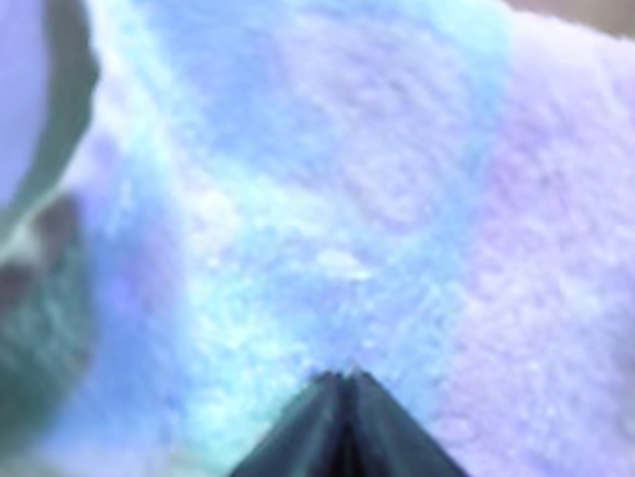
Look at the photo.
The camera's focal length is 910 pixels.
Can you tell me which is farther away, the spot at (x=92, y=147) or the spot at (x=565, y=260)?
The spot at (x=565, y=260)

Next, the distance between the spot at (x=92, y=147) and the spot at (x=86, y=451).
4.2 centimetres

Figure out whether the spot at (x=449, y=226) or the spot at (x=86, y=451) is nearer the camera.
The spot at (x=86, y=451)

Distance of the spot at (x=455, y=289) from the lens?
14.4 centimetres

